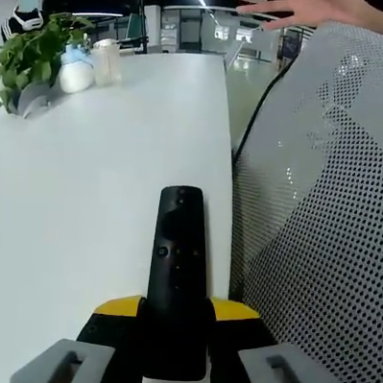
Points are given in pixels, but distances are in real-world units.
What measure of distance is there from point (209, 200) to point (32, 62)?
0.596 m

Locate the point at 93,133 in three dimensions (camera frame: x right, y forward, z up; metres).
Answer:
(-0.155, 0.288, 0.095)

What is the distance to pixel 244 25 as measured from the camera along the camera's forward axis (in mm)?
3684

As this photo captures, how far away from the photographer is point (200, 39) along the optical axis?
14.193 feet

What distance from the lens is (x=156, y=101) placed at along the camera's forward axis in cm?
38.1

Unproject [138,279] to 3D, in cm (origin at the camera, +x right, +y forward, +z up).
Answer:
(-3.8, 13.7, -6.5)

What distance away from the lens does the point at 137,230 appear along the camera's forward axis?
0.168 meters

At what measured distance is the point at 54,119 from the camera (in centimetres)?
34.0

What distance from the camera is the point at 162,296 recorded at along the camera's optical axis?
0.103m

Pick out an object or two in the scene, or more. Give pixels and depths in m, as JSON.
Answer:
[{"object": "potted plant", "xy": [33, 55], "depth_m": 0.325}, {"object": "white table", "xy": [52, 200], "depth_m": 0.185}, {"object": "black remote control", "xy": [177, 267], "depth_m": 0.113}]

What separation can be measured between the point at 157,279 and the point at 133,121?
275mm

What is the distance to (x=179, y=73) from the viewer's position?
582 millimetres

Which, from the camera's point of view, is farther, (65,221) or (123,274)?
(65,221)

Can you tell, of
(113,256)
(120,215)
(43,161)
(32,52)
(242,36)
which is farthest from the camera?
(242,36)

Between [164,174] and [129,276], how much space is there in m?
0.118

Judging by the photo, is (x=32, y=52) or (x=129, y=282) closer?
(x=129, y=282)

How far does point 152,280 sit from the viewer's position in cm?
11.3

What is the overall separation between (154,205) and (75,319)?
0.123 meters
